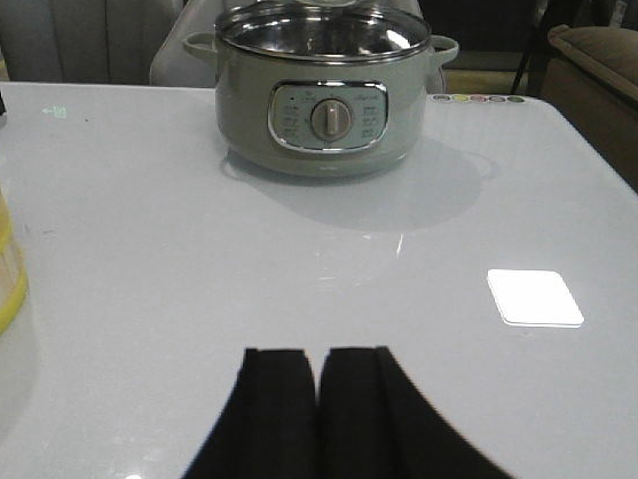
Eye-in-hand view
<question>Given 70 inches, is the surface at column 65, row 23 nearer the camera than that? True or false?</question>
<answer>True</answer>
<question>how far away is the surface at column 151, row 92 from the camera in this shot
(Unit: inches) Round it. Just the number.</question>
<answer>33</answer>
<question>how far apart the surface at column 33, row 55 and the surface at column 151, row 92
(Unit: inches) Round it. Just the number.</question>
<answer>31</answer>
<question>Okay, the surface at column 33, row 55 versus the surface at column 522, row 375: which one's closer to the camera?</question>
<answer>surface at column 522, row 375</answer>
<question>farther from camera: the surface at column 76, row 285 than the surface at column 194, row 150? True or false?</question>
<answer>False</answer>
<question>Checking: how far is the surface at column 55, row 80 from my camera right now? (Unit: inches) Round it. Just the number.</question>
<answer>58</answer>
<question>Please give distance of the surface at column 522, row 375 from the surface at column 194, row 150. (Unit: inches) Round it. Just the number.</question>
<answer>18</answer>
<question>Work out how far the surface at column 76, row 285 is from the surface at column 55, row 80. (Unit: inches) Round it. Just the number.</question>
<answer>47</answer>
